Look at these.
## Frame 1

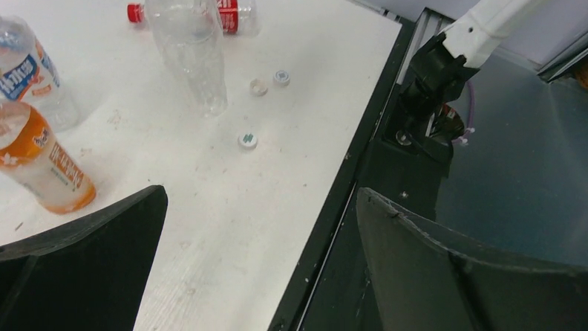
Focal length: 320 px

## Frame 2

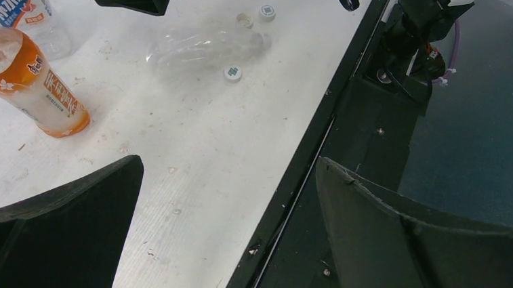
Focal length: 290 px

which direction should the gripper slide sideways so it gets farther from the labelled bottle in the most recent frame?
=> right
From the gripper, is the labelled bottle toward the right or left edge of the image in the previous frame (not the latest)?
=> left
